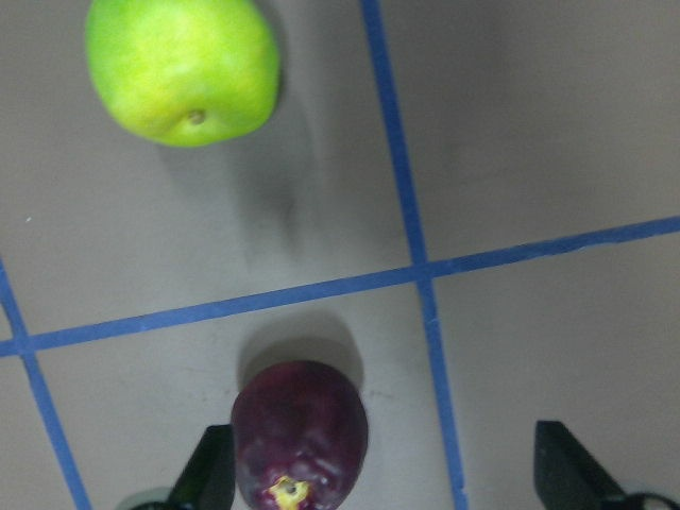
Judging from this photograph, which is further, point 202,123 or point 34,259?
point 34,259

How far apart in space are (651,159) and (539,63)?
0.284 feet

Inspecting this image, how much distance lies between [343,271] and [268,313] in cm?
5.0

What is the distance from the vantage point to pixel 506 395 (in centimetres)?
30.7

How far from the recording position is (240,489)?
0.241m

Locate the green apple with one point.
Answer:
[182,65]

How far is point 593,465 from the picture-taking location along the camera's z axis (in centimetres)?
11.8

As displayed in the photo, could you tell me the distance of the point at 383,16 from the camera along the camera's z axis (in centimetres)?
25.2

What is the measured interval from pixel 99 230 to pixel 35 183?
40 millimetres

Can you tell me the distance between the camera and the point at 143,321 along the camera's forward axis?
0.920 feet

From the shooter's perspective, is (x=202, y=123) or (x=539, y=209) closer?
(x=202, y=123)

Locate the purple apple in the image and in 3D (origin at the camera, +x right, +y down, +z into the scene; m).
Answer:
(299, 430), at (-0.022, 0.085, 0.236)

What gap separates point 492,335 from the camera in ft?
0.973

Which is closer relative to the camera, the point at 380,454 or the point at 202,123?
the point at 202,123

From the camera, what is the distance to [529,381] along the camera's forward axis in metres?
0.305

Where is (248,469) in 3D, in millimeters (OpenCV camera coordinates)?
(-46, 103, 235)

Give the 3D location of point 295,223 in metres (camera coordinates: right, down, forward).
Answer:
(-0.027, -0.017, 0.274)

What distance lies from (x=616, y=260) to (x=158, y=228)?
0.866 ft

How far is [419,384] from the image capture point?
0.301 meters
